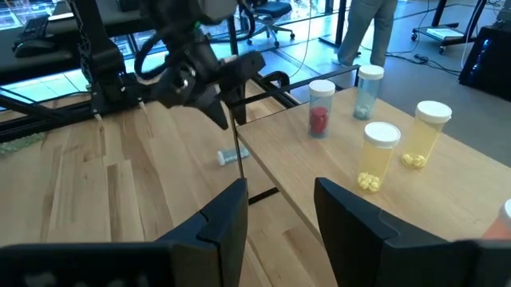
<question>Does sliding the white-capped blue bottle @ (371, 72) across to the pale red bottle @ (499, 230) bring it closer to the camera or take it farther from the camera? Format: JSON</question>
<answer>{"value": "closer"}</answer>
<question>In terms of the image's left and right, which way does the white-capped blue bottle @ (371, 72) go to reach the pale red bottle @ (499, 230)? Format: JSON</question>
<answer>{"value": "right"}</answer>
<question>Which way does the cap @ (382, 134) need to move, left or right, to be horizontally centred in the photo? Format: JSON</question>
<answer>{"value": "left"}</answer>
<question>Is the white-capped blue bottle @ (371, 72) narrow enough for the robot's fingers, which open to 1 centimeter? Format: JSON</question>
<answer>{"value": false}</answer>
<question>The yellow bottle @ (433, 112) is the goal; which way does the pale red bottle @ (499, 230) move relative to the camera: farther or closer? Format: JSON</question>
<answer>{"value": "farther"}</answer>
